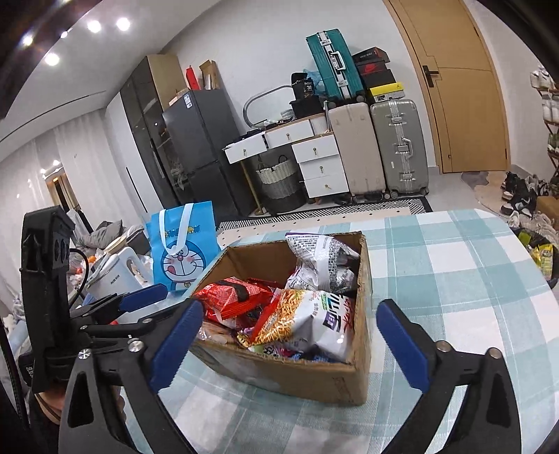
Tell me: the spot at (333, 342) or the spot at (367, 199), which is nearer the camera?
=> spot at (333, 342)
What distance separates the spot at (418, 104) from the spot at (297, 407) in inches? A rough figure will do. Just the number.
=> 85
Estimate the real-world distance between the spot at (367, 199) and the spot at (336, 283). I need it in inches. A rough figure will do. Just the number.
=> 61
What distance separates the spot at (315, 242) from the spot at (333, 342) in inches? A rough figure will do. Just the number.
=> 4
In terms of distance from the camera, by what margin does the spot at (444, 209) exceed the spot at (336, 283) in inches? A rough figure will do. Just the number.
=> 38
Can you tell how far the spot at (418, 104) is from the camera in inches? A rough figure will do. Just the number.
=> 54
Distance of the spot at (297, 407) from the lens in inches? A rough figure will do. Just the number.
=> 7
